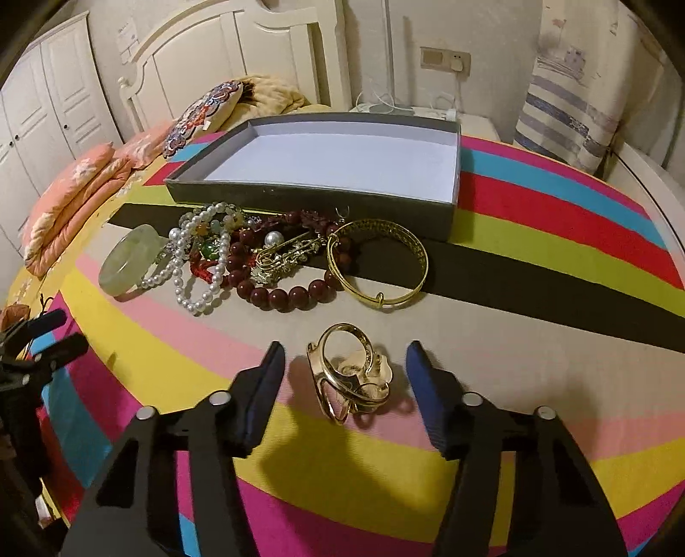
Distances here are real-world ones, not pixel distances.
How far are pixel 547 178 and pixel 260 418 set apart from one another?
33.1cm

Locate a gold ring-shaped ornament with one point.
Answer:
(349, 373)

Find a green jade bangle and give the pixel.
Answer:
(124,262)

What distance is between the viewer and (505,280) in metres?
0.14

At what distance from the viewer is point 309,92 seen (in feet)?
2.71

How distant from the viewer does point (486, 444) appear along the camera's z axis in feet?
0.18

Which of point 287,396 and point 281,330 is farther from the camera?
point 281,330

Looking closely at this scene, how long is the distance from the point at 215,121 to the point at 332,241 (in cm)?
75.9

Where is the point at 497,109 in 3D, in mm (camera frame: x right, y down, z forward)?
(533, -612, 658)

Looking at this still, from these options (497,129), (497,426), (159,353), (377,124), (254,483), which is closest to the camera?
(497,426)

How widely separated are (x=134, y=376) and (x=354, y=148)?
29.5 centimetres

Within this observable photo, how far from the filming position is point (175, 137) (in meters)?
0.65

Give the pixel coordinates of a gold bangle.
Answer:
(379, 264)

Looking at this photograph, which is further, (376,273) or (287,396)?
(376,273)

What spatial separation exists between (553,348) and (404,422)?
0.315ft

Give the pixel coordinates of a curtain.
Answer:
(570, 99)

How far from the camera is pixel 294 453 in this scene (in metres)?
0.10

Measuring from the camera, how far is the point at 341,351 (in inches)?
5.03

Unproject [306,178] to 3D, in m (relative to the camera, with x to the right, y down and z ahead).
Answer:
(-0.036, -0.100, 0.234)

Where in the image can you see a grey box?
(454, 172)

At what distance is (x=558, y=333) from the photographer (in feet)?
0.39

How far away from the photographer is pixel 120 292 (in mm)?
163
